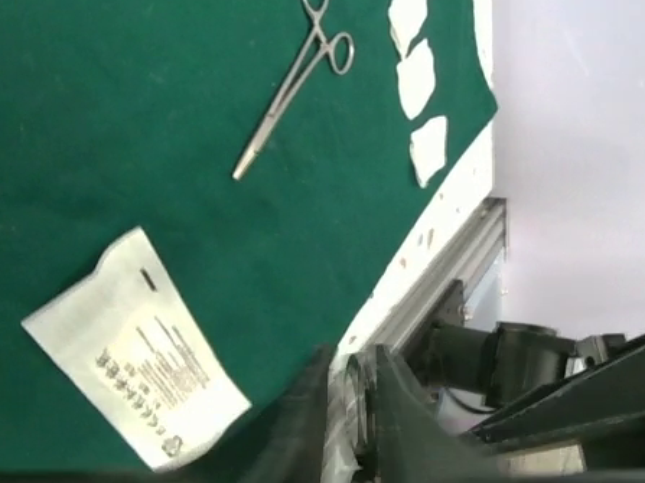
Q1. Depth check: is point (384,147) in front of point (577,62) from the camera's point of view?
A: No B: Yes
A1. B

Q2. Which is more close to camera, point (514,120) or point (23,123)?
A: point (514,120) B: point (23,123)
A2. B

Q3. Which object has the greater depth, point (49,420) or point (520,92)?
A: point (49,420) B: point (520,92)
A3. B

